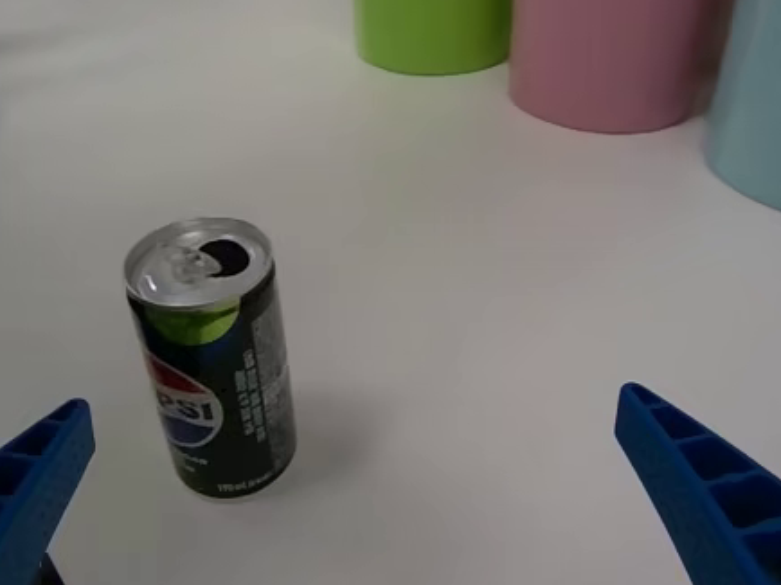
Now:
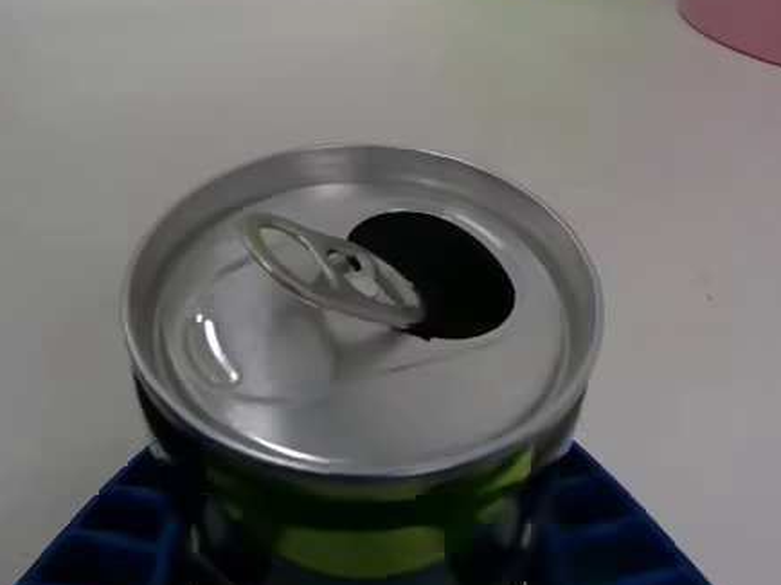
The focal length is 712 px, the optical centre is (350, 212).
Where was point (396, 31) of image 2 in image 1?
[303, 120]
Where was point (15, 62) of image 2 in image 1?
[42, 162]
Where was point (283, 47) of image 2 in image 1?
[223, 139]
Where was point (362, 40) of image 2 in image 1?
[278, 129]
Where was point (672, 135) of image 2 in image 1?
[472, 182]
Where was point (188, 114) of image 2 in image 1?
[159, 191]
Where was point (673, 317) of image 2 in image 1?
[438, 291]
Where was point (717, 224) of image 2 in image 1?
[482, 236]
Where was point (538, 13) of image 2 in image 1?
[406, 98]
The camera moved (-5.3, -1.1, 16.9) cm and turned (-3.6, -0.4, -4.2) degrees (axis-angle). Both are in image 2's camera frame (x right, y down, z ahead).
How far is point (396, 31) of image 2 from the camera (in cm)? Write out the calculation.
In image 1: (303, 120)
Lens distortion: small
Without the rotation = (303, 120) rotated by (3.6, 0.4, 4.2) degrees = (316, 71)
Shift in x = 316 - 396 = -80 px
Pixels from centre = 316 - 350 = -34 px
Depth = (focal length * move right - pixels from centre * move ahead) / shift = (712 * (-5.3) - (-34) * 16.9) / (-80) = (-3773.6 - (-574.6)) / (-80) = -3199 / (-80) = 40.0 cm
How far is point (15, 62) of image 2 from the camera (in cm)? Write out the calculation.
In image 1: (42, 162)
Lens distortion: small
Without the rotation = (42, 162) rotated by (3.6, 0.4, 4.2) degrees = (52, 95)
Shift in x = 52 - 15 = 37 px
Pixels from centre = 52 - 350 = -298 px
Depth = (focal length * move right - pixels from centre * move ahead) / shift = (712 * (-5.3) - (-298) * 16.9) / 37 = (-3773.6 - (-5036.2)) / 37 = 1262.6 / 37 = 34.1 cm
